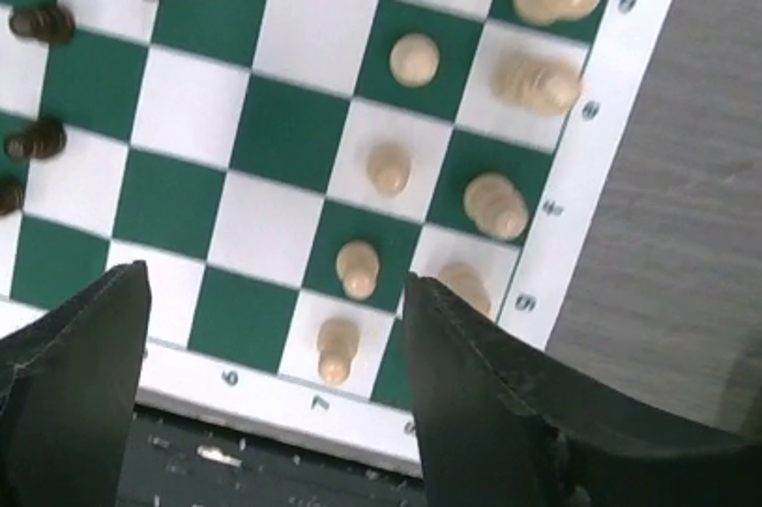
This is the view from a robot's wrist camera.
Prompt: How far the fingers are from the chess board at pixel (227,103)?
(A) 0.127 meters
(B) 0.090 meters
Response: A

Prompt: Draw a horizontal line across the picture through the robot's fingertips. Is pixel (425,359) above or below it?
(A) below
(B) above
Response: A

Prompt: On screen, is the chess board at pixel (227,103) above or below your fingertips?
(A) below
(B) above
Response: B

